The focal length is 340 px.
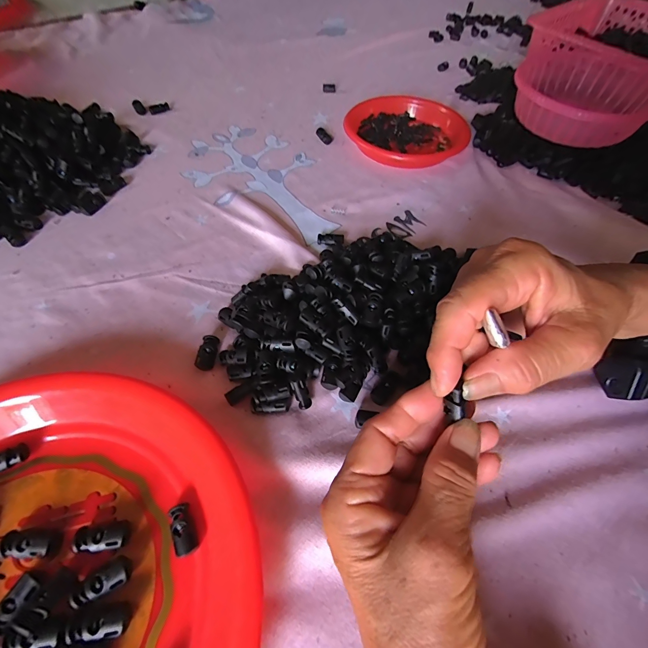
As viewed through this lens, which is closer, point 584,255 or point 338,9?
point 584,255

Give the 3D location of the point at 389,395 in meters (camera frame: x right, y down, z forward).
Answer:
(0.050, 0.055, 0.260)

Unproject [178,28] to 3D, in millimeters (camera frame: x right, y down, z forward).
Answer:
(-273, -557, 637)

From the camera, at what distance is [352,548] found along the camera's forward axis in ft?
0.49

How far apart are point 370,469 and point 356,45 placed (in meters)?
0.78

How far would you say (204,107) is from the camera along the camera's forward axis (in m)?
0.49

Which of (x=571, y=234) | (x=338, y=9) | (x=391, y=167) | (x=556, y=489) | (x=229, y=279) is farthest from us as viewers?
(x=338, y=9)

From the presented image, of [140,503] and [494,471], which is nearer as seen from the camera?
[494,471]

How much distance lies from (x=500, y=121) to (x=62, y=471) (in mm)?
610

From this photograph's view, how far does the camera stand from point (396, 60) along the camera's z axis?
0.61 m

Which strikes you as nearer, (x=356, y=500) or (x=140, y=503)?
(x=356, y=500)

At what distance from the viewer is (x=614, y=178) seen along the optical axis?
39.8 centimetres

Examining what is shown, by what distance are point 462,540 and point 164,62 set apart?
0.75 meters

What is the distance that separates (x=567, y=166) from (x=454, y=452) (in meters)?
0.43

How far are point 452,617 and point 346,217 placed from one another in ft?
1.11

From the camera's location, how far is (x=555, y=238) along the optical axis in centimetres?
36.1

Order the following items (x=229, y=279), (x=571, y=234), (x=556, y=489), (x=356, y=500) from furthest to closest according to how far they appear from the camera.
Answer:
(x=571, y=234) → (x=229, y=279) → (x=556, y=489) → (x=356, y=500)

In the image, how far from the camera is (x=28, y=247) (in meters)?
0.33

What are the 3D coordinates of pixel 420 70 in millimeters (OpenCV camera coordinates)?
(170, -449, 598)

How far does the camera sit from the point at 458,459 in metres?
0.16

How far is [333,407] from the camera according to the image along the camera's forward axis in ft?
0.85

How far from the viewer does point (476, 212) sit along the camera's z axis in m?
0.38

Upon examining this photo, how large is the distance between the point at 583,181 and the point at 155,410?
51.1cm
